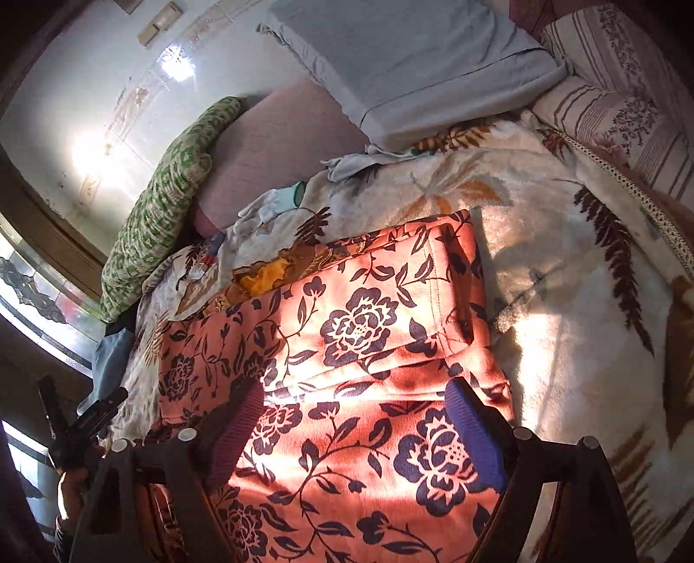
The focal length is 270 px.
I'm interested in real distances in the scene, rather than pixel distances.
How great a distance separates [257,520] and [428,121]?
480mm

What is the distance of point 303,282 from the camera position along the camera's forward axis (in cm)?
28.6

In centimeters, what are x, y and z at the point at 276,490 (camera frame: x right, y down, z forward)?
(-6.5, 15.9, 18.3)

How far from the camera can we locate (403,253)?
239mm

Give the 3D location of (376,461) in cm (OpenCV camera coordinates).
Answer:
(1.7, 11.1, 16.6)

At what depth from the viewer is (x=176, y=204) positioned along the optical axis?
0.48 metres

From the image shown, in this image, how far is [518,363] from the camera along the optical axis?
0.516 ft

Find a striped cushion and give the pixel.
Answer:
[629,108]

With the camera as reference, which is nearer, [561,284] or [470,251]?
[561,284]

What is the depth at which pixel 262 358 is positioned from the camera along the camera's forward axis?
0.866 ft

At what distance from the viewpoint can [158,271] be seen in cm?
59.3

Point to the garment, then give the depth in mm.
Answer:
(360, 328), 229 mm

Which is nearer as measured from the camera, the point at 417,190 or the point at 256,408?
the point at 256,408

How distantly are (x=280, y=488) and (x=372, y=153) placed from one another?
0.45 metres

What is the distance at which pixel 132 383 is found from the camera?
45.4cm

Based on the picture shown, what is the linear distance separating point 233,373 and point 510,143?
0.45 metres

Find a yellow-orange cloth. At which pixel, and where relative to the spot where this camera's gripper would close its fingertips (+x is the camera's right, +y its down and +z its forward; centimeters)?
[265,273], offset (-12.4, -8.1, 23.0)

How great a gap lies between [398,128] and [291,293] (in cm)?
25.0

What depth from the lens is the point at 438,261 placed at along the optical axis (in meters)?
0.21

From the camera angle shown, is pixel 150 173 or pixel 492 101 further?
pixel 150 173
